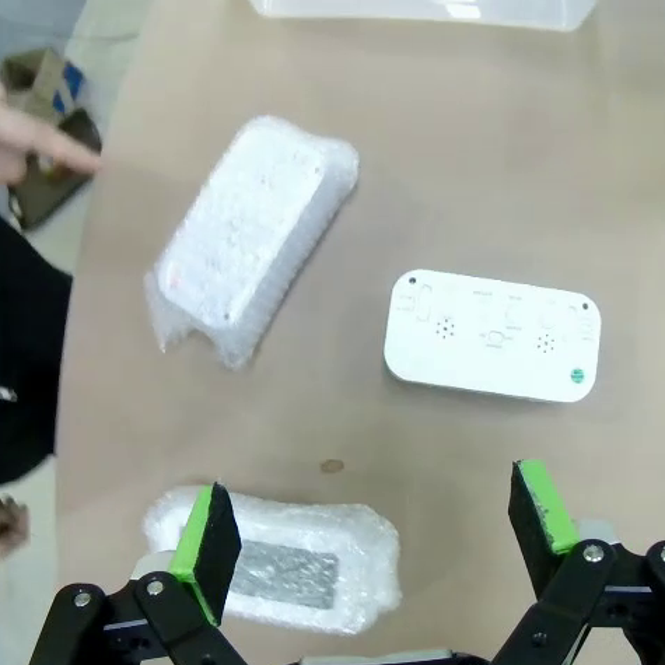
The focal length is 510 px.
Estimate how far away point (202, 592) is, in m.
0.10
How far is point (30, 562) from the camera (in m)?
1.28
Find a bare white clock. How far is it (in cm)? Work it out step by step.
Location: (490, 336)
Edges: (485, 392), (501, 282)
Span in pixels = √((501 - 485)² + (392 - 282)²) = 111 px
True span ≈ 6.9 cm
Distance = focal length × true span / span in pixels = 510 × 6.9 / 111 = 31.7 cm
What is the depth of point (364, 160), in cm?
37.2
